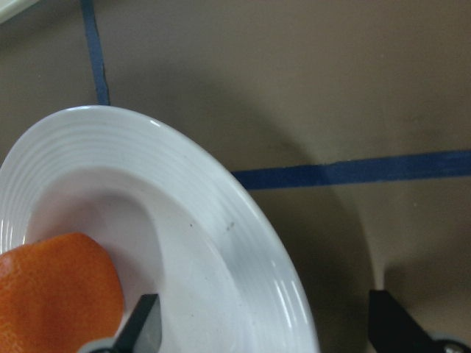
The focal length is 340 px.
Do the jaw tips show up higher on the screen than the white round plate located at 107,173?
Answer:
no
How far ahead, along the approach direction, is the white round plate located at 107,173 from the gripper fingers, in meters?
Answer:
0.022m
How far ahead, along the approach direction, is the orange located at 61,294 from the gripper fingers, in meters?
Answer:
0.007m
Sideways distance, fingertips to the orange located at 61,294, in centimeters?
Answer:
left: 9.8cm
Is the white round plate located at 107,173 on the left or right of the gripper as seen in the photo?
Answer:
left
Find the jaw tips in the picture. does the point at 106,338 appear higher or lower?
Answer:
lower
